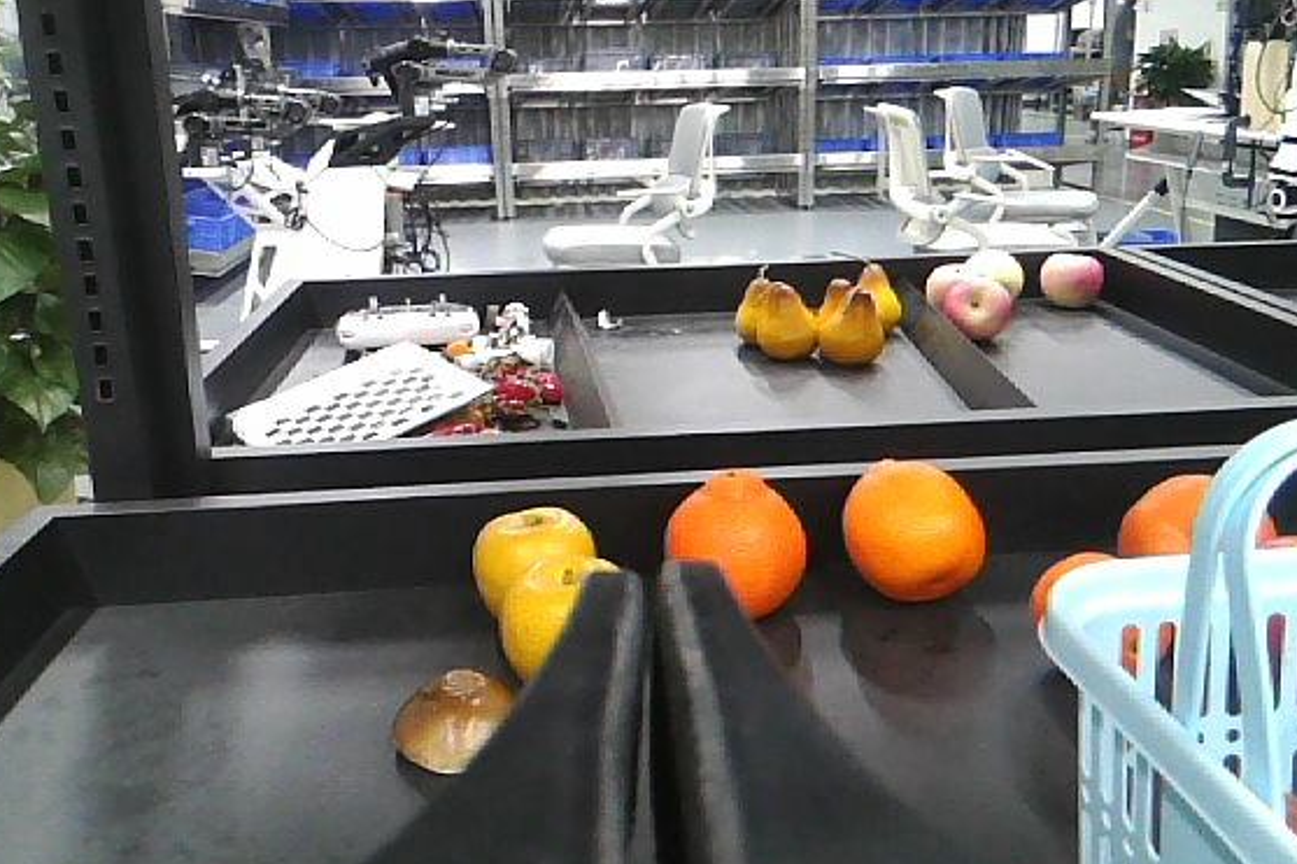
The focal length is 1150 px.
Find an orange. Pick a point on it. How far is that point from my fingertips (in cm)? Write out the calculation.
Where the fingertips would meet: pixel (651, 645), depth ≈ 12.0 cm
Orange: pixel (911, 522), depth ≈ 73.8 cm
Ahead = object depth - fingertip depth = 73.8 - 12.0 = 61.8 cm
Right of the fingertips ≈ 16.8 cm
Down from the fingertips ≈ 7.5 cm
Straight-line distance = √(ahead² + right² + down²) = √(61.8² + 16.8² + 7.5²) = 64.5 cm
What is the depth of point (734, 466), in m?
0.92
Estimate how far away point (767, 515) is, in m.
0.74
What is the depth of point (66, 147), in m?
0.75
